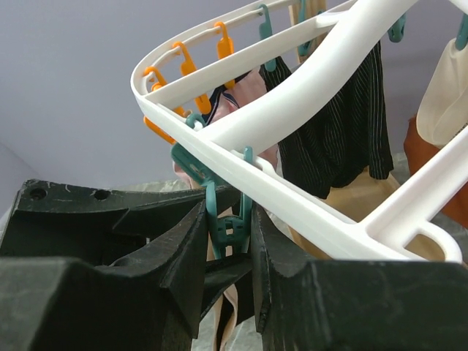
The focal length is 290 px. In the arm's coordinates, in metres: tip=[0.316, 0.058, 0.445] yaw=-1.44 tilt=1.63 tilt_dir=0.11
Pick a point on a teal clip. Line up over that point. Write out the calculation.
Teal clip: pixel (239, 223)
Going straight down, the gripper lands at: (229, 209)
Offset right in the image ≈ 0.006 m
Offset up in the image ≈ -0.010 m
Image right, in the arm's axes = (cos(yaw), sin(yaw)) = (cos(-1.44), sin(-1.44)) = (0.130, -0.991)
Image up, in the arm's axes = (-sin(yaw), cos(yaw)) = (0.991, 0.130)
Move = offset right × image right + offset up × image up = 0.006 × (0.130, -0.991) + (-0.010) × (0.991, 0.130) = (-0.009, -0.007) m
Target = tip + move = (0.316, 0.058) + (-0.009, -0.007) = (0.307, 0.051) m
Distance to move = √((-0.009)² + (-0.007)²) = 0.011 m
Already lined up (within 0.02 m)? 0.011 < 0.02, so yes
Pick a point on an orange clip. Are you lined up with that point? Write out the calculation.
Orange clip: pixel (224, 47)
Going straight down, the gripper lands at: (229, 209)
Offset right in the image ≈ -0.012 m
Offset up in the image ≈ 0.204 m
Image right, in the arm's axes = (cos(yaw), sin(yaw)) = (cos(-1.44), sin(-1.44)) = (0.130, -0.991)
Image up, in the arm's axes = (-sin(yaw), cos(yaw)) = (0.991, 0.130)
Move = offset right × image right + offset up × image up = -0.012 × (0.130, -0.991) + 0.204 × (0.991, 0.130) = (0.201, 0.038) m
Target = tip + move = (0.316, 0.058) + (0.201, 0.038) = (0.517, 0.096) m
Distance to move = √(0.201² + 0.038²) = 0.205 m
Lined up (within 0.02 m)? 0.205 ≥ 0.02, so no
